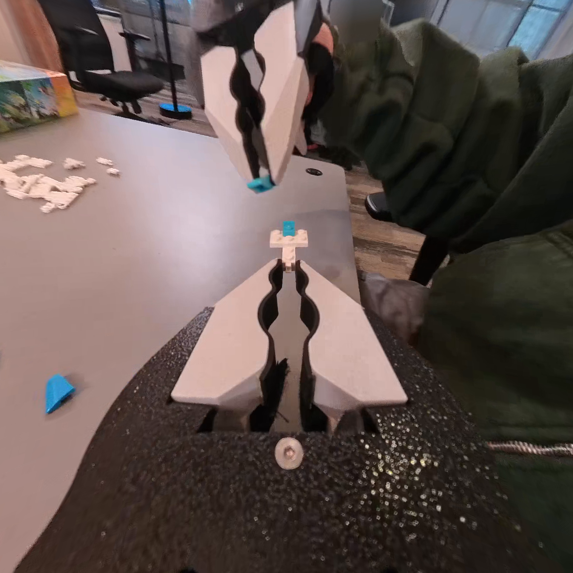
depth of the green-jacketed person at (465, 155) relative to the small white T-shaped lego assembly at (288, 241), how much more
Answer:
Something like 95 mm.
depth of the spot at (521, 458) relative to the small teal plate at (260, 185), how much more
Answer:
Something like 26 mm.
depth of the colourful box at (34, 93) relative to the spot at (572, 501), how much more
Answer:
Something like 273 mm.
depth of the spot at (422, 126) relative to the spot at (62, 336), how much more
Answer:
Something like 65 mm.
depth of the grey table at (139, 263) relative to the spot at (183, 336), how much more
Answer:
Something like 145 mm.
